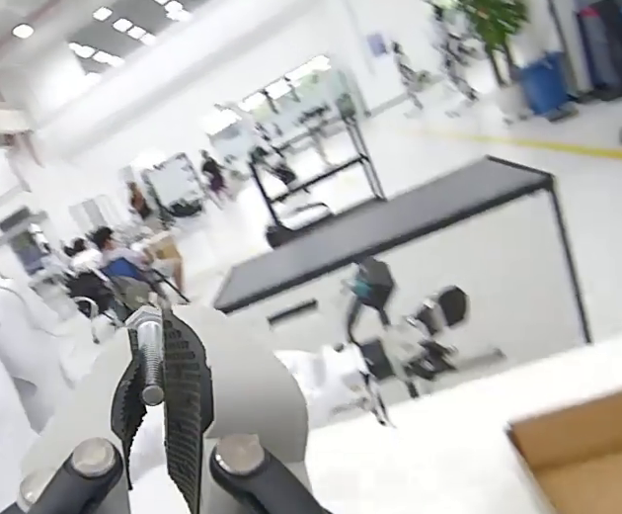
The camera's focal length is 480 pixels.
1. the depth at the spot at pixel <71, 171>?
Around 23.0 ft
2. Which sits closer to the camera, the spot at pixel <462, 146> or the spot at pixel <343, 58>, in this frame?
The spot at pixel <462, 146>
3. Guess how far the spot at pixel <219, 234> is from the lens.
Around 19.2 ft
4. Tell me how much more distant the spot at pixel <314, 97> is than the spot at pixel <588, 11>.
Around 7.5 ft
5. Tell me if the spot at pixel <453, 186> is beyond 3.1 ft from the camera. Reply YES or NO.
YES
